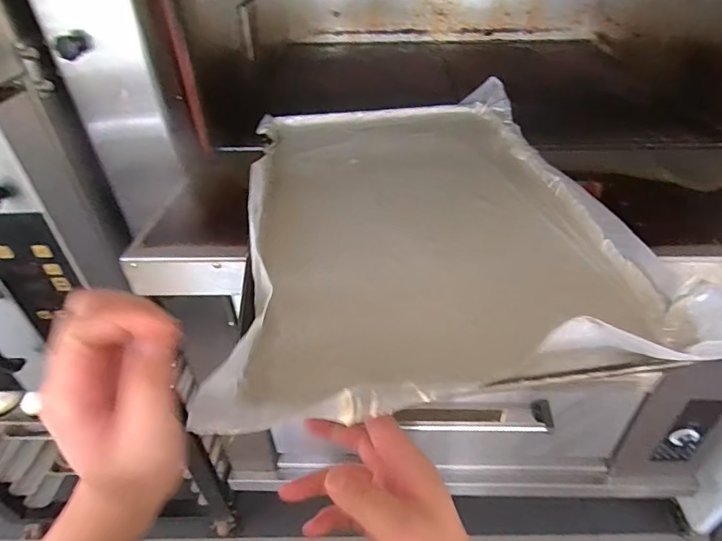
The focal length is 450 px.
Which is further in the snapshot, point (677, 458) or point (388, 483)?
point (677, 458)

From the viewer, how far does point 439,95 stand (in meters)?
1.168

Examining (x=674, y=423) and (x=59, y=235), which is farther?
(x=674, y=423)

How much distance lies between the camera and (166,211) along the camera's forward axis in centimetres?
63.7

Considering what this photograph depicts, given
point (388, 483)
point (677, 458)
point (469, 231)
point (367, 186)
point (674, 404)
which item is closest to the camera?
point (388, 483)

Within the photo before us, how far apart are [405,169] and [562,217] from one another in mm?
242

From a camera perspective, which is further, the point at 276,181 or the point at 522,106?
the point at 522,106

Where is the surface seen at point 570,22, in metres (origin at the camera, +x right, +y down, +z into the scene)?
(0.632, -0.746, 1.333)

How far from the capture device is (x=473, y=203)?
0.588 meters

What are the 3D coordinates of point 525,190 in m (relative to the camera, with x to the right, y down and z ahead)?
(0.220, -0.107, 0.595)

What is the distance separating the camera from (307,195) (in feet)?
2.003

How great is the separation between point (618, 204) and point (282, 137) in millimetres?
522

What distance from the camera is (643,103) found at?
0.931m

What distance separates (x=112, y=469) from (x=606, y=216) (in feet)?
1.727

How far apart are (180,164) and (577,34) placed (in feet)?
4.075

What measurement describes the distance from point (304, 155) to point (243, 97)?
18.9cm

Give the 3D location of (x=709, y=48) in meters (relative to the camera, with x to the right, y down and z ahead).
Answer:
(0.638, -0.406, 0.802)

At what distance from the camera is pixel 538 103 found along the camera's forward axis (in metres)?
1.076

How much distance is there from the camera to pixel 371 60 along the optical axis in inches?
48.62

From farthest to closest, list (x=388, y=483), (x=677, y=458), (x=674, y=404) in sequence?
1. (x=677, y=458)
2. (x=674, y=404)
3. (x=388, y=483)

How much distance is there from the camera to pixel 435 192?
0.620m

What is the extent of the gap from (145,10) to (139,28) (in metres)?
0.025

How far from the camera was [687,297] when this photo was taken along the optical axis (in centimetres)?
39.0
